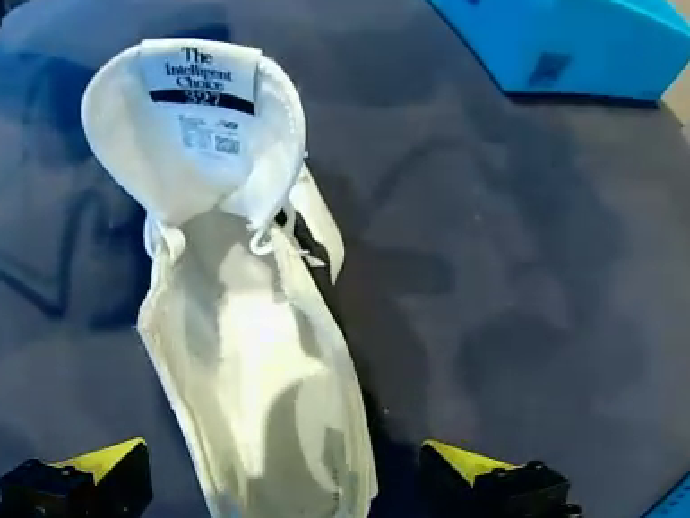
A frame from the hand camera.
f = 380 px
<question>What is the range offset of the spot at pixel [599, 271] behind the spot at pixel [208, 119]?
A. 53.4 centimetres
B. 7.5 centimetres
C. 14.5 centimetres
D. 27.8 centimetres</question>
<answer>C. 14.5 centimetres</answer>
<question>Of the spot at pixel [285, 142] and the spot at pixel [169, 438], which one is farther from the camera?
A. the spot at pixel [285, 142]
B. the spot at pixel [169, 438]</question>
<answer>B. the spot at pixel [169, 438]</answer>
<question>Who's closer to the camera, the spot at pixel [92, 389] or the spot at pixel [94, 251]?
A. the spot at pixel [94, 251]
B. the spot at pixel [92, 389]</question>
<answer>B. the spot at pixel [92, 389]</answer>
